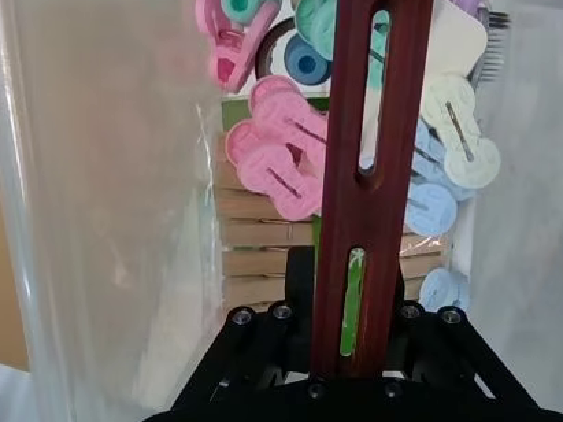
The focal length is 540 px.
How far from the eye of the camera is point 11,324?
1.693ft

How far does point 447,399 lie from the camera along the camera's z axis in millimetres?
118

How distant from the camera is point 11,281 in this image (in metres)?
0.505

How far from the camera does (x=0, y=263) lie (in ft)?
1.645
